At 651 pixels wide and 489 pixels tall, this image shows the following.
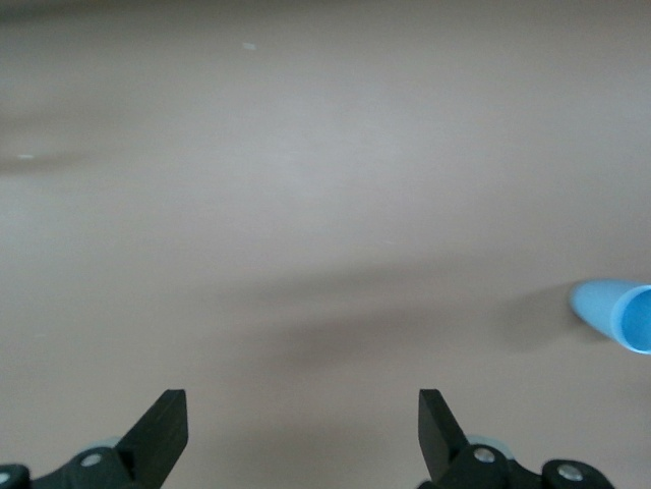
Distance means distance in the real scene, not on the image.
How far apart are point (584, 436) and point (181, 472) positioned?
59.5cm

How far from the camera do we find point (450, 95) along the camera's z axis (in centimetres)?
50.4

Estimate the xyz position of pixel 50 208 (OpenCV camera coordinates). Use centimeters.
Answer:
(-37.7, -5.5, 53.0)

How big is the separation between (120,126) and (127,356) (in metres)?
0.316

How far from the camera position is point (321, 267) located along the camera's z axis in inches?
21.15

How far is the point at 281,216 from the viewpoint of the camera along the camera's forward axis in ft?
1.732

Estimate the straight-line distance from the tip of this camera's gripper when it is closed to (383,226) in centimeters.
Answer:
38.5

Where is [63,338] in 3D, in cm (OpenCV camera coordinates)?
(-37.7, 12.8, 55.6)

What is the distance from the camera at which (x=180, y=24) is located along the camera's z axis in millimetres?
495

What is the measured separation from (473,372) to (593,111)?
38.1 centimetres

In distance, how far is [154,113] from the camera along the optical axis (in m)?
0.511

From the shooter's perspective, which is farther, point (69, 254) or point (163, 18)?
point (69, 254)

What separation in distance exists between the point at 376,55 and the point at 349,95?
60mm

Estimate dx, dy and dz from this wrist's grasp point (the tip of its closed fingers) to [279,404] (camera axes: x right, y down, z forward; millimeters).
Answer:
(-61, 162, 402)

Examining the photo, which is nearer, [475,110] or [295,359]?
[475,110]

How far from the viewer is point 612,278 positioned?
1.756ft

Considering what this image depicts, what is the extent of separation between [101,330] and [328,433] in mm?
356

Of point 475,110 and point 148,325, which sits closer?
point 475,110

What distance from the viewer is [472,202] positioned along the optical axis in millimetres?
523

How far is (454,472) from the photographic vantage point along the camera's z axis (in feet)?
0.322

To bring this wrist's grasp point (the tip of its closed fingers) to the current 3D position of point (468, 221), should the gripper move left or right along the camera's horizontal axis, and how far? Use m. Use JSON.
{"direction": "right", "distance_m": 0.197}

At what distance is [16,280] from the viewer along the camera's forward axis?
545 millimetres

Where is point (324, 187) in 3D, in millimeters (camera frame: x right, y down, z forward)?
(-5, -80, 522)

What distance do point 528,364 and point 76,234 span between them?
2.142 ft

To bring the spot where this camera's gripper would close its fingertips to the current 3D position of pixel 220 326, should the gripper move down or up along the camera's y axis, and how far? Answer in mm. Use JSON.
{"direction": "down", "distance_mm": 46}
